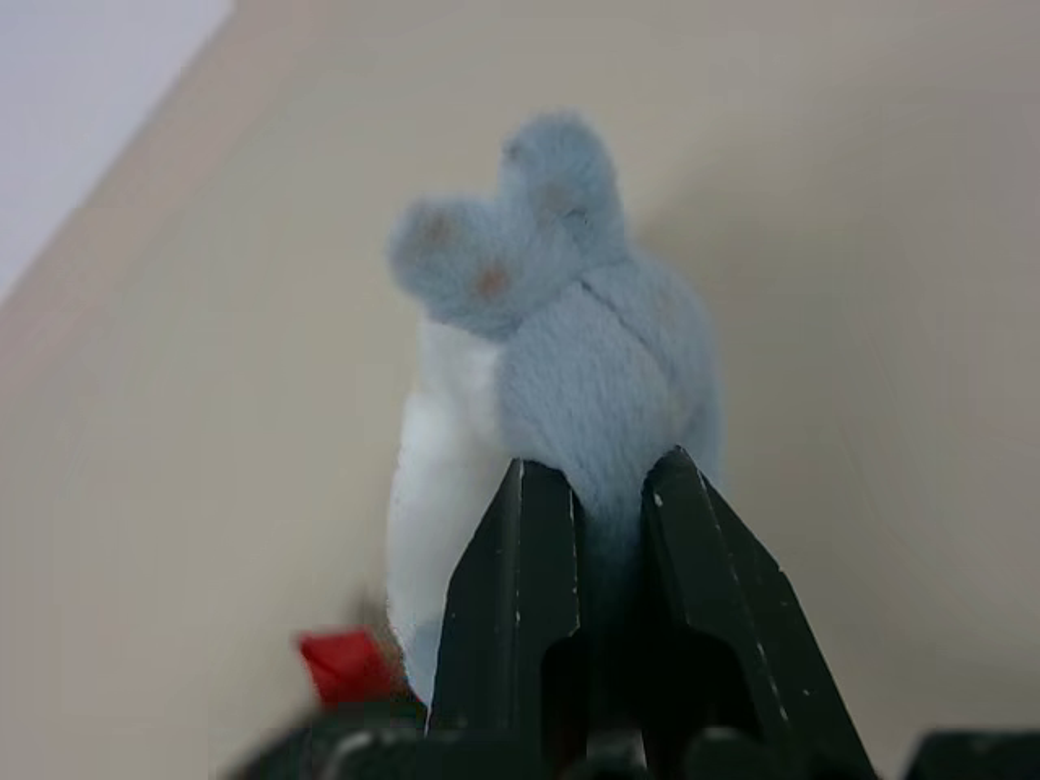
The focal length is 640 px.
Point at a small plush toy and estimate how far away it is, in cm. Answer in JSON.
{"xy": [569, 353], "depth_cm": 8.3}
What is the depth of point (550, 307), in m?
0.087
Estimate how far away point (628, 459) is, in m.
0.076
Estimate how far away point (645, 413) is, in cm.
7.9
